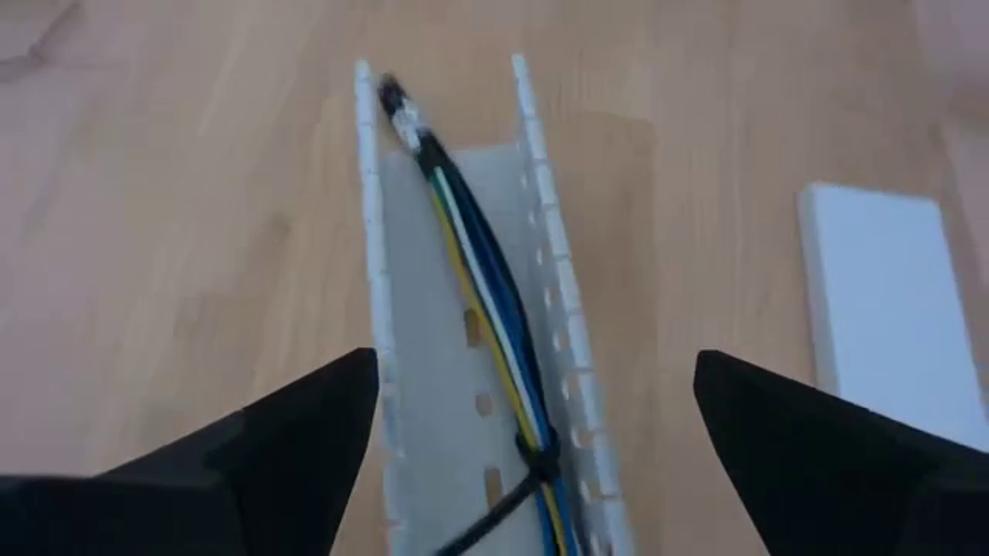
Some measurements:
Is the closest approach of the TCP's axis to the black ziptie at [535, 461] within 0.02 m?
No.
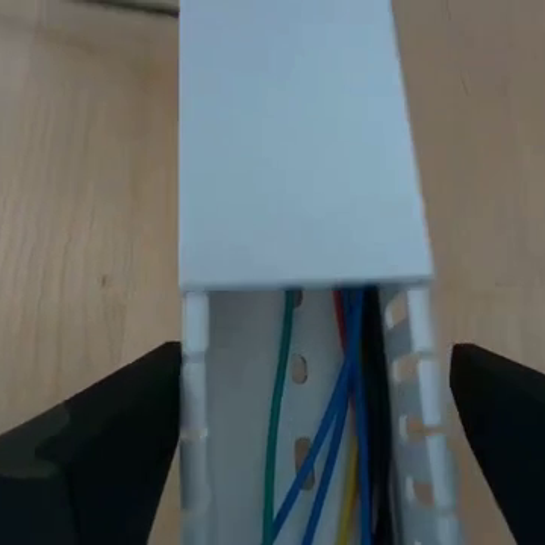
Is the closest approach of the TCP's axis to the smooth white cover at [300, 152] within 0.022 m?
No.
